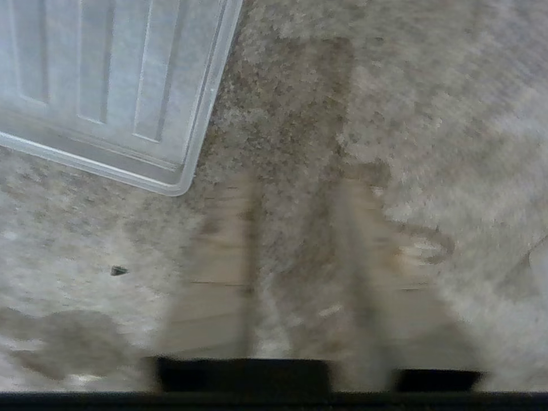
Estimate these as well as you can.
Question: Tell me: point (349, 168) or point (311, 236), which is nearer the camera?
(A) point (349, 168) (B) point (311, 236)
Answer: A

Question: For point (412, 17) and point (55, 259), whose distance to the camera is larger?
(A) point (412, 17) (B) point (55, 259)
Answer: B

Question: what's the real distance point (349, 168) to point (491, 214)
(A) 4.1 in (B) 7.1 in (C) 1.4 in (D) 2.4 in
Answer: A

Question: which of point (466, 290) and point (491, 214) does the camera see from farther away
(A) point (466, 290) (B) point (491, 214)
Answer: A

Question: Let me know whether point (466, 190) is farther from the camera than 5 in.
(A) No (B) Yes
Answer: B

